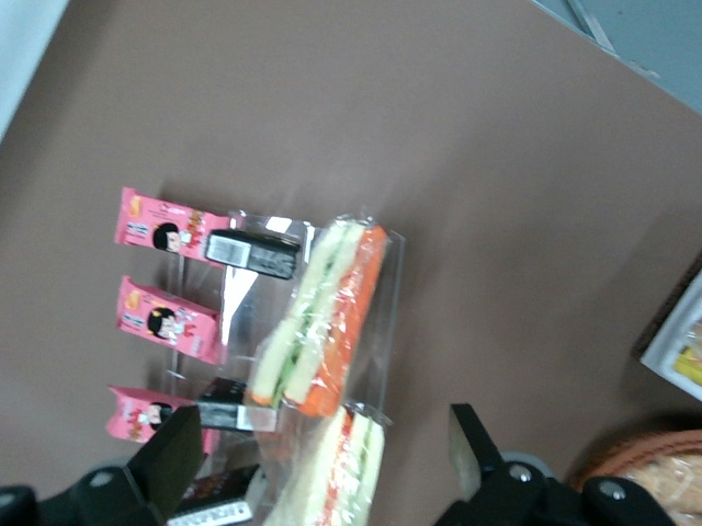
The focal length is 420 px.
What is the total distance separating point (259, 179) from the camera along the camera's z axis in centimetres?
47.5

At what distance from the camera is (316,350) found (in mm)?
249

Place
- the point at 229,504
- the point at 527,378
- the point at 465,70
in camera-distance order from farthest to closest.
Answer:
the point at 527,378 → the point at 465,70 → the point at 229,504

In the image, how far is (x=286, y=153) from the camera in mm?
470

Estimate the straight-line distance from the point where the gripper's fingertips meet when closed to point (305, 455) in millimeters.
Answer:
205

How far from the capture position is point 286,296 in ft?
1.592

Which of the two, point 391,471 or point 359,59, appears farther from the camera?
point 391,471

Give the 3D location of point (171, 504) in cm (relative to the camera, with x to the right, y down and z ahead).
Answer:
(-5.1, 6.7, 11.7)

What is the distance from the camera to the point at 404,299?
48.3 centimetres

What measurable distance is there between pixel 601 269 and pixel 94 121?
1.957ft

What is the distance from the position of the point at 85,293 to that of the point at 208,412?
0.264 m

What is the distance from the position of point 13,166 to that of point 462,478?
0.592 m

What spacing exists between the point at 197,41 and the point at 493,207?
0.374 m

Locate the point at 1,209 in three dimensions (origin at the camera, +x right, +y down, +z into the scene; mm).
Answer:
(-419, -64, 496)

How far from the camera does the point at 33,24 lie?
1.498 feet

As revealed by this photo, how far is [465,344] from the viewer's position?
0.486m

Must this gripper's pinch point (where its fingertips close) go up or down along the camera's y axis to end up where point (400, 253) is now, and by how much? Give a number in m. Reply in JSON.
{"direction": "up", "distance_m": 0.064}

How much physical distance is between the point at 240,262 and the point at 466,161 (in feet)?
0.886

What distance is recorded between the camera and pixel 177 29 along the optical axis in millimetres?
461

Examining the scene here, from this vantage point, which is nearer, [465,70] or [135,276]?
[465,70]

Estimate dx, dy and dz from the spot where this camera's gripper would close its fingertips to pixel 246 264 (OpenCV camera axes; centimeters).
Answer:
(-7.8, -5.2, 18.6)

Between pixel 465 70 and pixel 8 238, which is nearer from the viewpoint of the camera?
pixel 465 70

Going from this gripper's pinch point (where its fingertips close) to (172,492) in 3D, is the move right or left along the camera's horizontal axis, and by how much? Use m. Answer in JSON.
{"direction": "left", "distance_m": 0.041}

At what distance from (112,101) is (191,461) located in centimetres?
47.8

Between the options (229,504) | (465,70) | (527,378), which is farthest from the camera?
(527,378)

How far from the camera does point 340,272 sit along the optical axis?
28.8cm

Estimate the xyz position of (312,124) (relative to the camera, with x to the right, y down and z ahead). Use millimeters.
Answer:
(-48, -154, 465)
